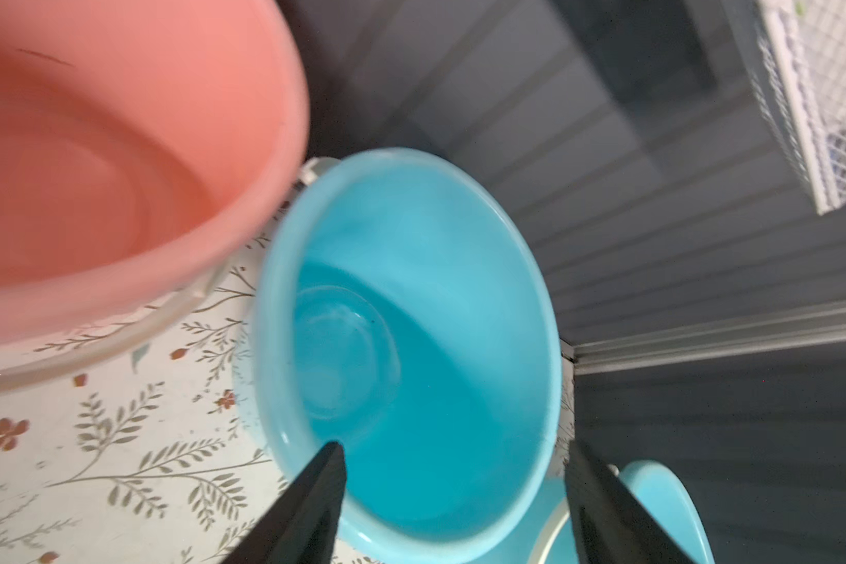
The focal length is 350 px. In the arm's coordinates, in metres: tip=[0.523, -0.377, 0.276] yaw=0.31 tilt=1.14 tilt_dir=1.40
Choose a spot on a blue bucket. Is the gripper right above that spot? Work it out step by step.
Blue bucket: pixel (403, 335)
Spot straight below the gripper: (210, 452)
Error right in the picture ≈ 0.137 m
Error up in the picture ≈ 0.101 m
Picture right, in the arm's axes = (cos(yaw), sin(yaw)) = (cos(0.31), sin(0.31)) = (0.952, 0.305)
Picture up, in the arm's axes = (-sin(yaw), cos(yaw)) = (-0.305, 0.952)
Move = error right × picture right + error up × picture up = 0.137 × (0.952, 0.305) + 0.101 × (-0.305, 0.952) = (0.100, 0.138) m
Target = tip + move = (0.523, -0.377) + (0.100, 0.138) = (0.623, -0.239) m
Distance to move = √(0.100² + 0.138²) = 0.170 m
Lined up (within 0.02 m)? 0.170 ≥ 0.02, so no
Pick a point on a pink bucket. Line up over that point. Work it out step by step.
Pink bucket: pixel (135, 101)
Spot straight below the gripper: (210, 452)
Error right in the picture ≈ -0.113 m
Error up in the picture ≈ 0.206 m
Picture right, in the arm's axes = (cos(yaw), sin(yaw)) = (cos(0.31), sin(0.31)) = (0.952, 0.305)
Picture up, in the arm's axes = (-sin(yaw), cos(yaw)) = (-0.305, 0.952)
Move = error right × picture right + error up × picture up = -0.113 × (0.952, 0.305) + 0.206 × (-0.305, 0.952) = (-0.170, 0.162) m
Target = tip + move = (0.523, -0.377) + (-0.170, 0.162) = (0.353, -0.215) m
Distance to move = √((-0.170)² + 0.162²) = 0.235 m
Lined up before moving (within 0.02 m)? 0.235 ≥ 0.02, so no
